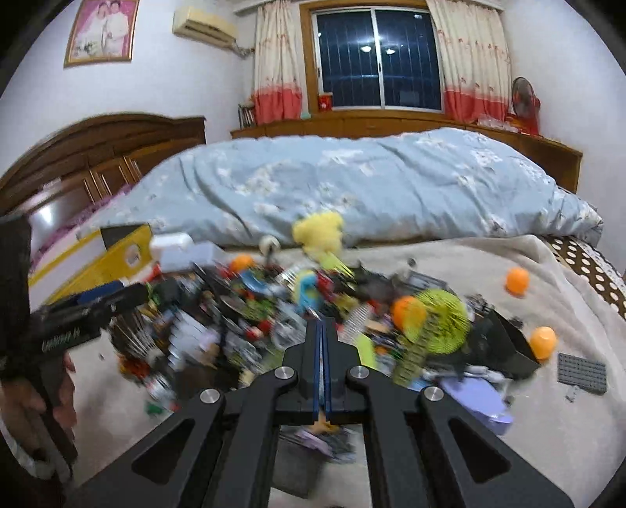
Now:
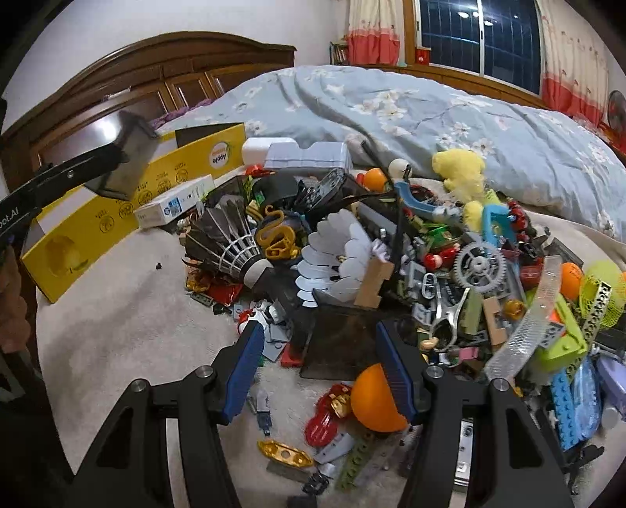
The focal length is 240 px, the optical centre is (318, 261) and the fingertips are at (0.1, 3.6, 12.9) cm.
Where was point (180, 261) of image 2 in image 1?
[114, 354]
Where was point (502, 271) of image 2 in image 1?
[303, 332]
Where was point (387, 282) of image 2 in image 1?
[218, 357]
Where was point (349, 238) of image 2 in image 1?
[184, 335]
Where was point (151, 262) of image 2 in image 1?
[98, 356]
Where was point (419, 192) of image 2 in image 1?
[269, 269]
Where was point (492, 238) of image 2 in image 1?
[301, 307]
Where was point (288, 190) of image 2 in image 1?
[173, 292]
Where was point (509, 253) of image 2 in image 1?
[310, 317]
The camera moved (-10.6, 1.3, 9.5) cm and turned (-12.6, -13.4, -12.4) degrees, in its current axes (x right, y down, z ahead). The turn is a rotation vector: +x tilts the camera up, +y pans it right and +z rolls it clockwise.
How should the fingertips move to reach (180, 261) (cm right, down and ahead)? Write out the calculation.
Same point in image 1: (114, 354)
Lens distortion: too large to triangulate
Depth by eye ≈ 23.3 cm
Right of the camera ≈ -15.2 cm
Down from the camera ≈ -0.1 cm
From the fingertips = (right, down, depth) - fingertips = (-15.2, -0.1, 23.3) - (0.1, 3.6, 12.9) = (-15.3, -3.7, 10.4) cm
Between the fingers? no
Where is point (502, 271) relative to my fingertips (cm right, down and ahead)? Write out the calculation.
Same point in image 1: (303, 332)
Lens distortion: too large to triangulate
Depth by eye ≈ 13.6 cm
Right of the camera ≈ 13.4 cm
Down from the camera ≈ 0.7 cm
From the fingertips = (right, down, depth) - fingertips = (13.4, 0.7, 13.6) - (0.1, 3.6, 12.9) = (13.3, -2.9, 0.7) cm
Between the fingers? no
